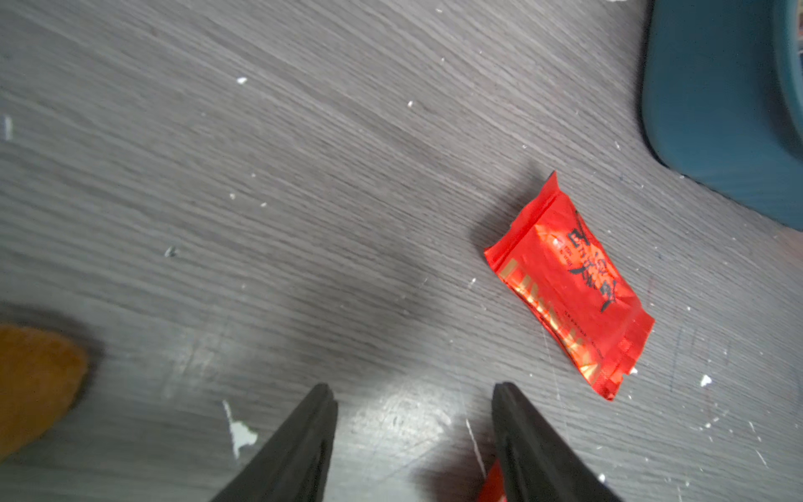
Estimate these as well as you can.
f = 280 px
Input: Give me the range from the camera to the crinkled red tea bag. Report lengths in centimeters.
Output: around 12.8 centimeters
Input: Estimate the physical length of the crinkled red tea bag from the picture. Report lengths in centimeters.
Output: around 8.9 centimeters
